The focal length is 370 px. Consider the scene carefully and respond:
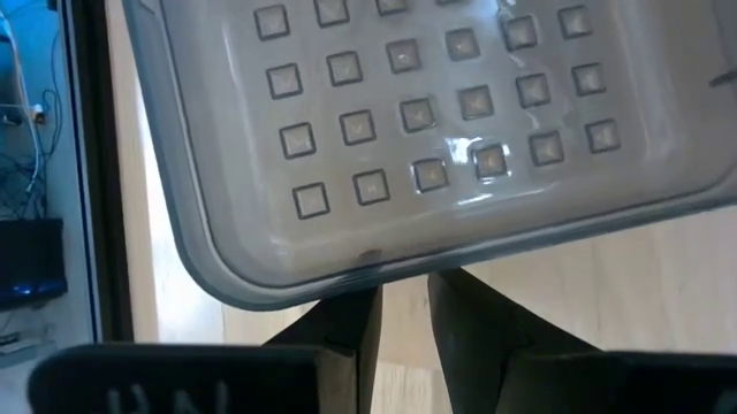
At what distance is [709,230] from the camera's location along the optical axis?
11.0 cm

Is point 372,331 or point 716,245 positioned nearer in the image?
point 372,331

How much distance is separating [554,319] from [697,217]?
0.05 m

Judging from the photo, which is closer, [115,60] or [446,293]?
[446,293]

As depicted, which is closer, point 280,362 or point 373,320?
point 280,362

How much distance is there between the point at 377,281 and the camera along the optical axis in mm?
84

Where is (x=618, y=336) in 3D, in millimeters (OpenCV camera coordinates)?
(82, 42, 122)

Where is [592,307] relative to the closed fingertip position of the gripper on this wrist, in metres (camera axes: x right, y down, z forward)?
(0.065, 0.014, 0.016)

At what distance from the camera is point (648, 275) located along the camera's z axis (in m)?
0.12

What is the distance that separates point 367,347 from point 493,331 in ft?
0.07

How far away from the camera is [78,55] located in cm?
26.4

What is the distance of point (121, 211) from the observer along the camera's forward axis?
0.27m

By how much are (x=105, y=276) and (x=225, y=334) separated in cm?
11.7

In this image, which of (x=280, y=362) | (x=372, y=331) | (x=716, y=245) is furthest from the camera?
(x=716, y=245)

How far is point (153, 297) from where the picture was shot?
0.842 ft

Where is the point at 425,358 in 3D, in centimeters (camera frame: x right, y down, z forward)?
(2.3, 6.3, 15.8)

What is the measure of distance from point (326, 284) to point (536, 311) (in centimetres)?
8.7

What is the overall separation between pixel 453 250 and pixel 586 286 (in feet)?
0.22

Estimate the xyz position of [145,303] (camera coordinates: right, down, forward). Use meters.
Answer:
(-0.160, 0.066, 0.262)

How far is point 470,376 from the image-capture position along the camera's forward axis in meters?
0.07

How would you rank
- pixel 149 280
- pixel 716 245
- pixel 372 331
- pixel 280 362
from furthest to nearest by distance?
pixel 149 280
pixel 716 245
pixel 372 331
pixel 280 362

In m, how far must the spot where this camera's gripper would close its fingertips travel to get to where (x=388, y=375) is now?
0.08

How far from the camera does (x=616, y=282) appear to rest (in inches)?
4.80

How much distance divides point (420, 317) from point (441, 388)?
30 millimetres

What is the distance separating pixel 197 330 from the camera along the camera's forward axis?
235mm

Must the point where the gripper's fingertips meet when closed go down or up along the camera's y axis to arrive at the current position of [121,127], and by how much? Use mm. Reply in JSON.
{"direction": "up", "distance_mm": 79}

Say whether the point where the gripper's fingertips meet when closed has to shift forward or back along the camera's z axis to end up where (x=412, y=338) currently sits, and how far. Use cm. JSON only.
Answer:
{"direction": "forward", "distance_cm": 5.1}
